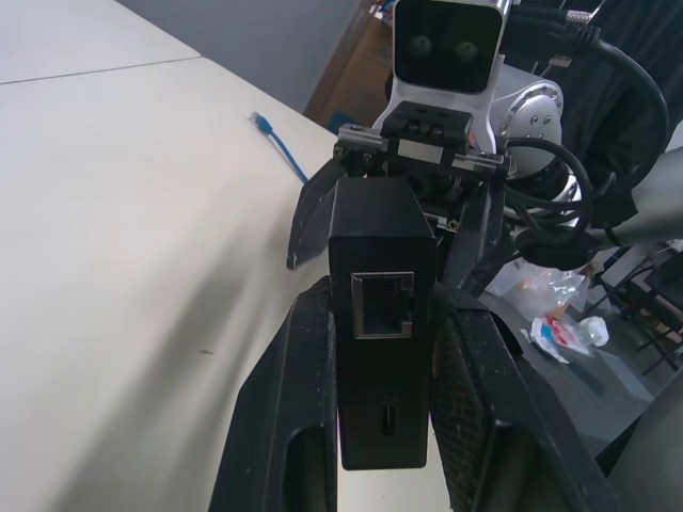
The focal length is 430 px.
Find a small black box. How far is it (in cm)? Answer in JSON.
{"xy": [382, 245], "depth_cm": 8.0}
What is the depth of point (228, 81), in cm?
62.0
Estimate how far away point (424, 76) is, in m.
0.17
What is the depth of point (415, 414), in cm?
8.8
